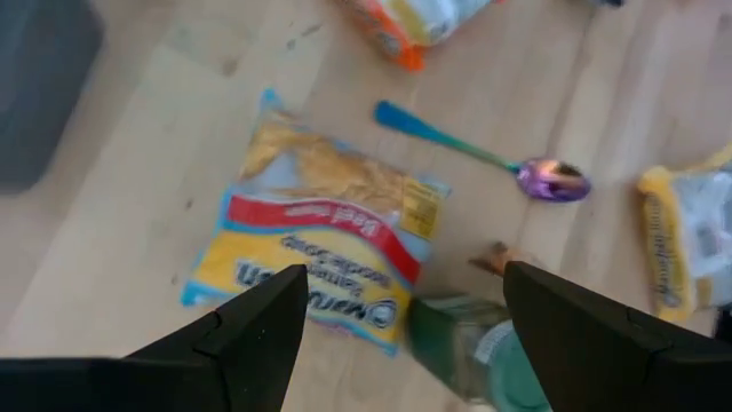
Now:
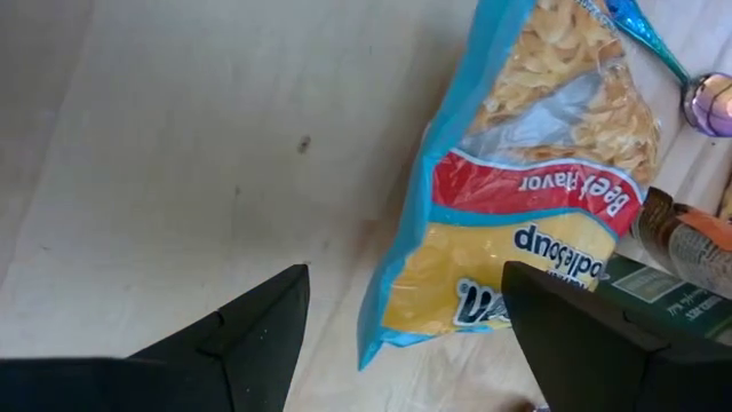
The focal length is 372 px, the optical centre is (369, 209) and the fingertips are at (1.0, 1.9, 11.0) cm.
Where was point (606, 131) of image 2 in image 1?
[325, 178]
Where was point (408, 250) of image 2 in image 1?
[209, 243]
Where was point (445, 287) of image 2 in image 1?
[229, 263]
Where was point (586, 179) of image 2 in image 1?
[334, 209]
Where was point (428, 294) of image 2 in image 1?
[218, 266]
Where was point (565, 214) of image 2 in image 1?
[321, 230]
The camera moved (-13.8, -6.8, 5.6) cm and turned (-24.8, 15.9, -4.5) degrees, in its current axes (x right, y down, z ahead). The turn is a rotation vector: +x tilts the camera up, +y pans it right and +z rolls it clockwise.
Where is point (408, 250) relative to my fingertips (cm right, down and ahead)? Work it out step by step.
Same point in image 1: (209, 243)
Lens distortion: small
With the camera's turn undone = (209, 243) rotated by (24.8, -15.9, 4.5) degrees = (50, 44)
Shift in x = 50 - 408 = -358 px
Pixels from centre = 50 - 369 = -319 px
Depth = (focal length × move right - pixels from centre × move ahead) / shift = (372 × (-13.8) - (-319) × 5.6) / (-358) = (-5133.6 - (-1786.4)) / (-358) = -3347.2 / (-358) = 9.3 cm
Right of the camera = (x - centre x) × depth / focal length = (408 - 369) × 9.3 / 372 = 1.0 cm
Down from the camera = (y - centre y) × depth / focal length = (250 - 209) × 9.3 / 372 = 1.0 cm
From the fingertips = (right, down, depth) - fingertips = (1.0, 1.0, 9.3) - (1.0, 1.9, 11.0) = (0.0, -0.9, -1.7) cm
Is that point where the fingertips would close? maybe
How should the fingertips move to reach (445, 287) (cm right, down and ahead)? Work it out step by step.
Same point in image 1: (229, 263)
Lens distortion: small
With the camera's turn undone = (229, 263) rotated by (24.8, -15.9, 4.5) degrees = (85, 74)
Shift in x = 85 - 445 = -360 px
Pixels from centre = 85 - 369 = -284 px
Depth = (focal length × move right - pixels from centre × move ahead) / shift = (372 × (-13.8) - (-284) × 5.6) / (-360) = (-5133.6 - (-1590.4)) / (-360) = -3543.2 / (-360) = 9.8 cm
Right of the camera = (x - centre x) × depth / focal length = (445 - 369) × 9.8 / 372 = 2.0 cm
Down from the camera = (y - centre y) × depth / focal length = (287 - 209) × 9.8 / 372 = 2.1 cm
From the fingertips = (right, down, depth) - fingertips = (2.0, 2.1, 9.8) - (1.0, 1.9, 11.0) = (1.0, 0.2, -1.2) cm
Is that point where the fingertips would close? yes
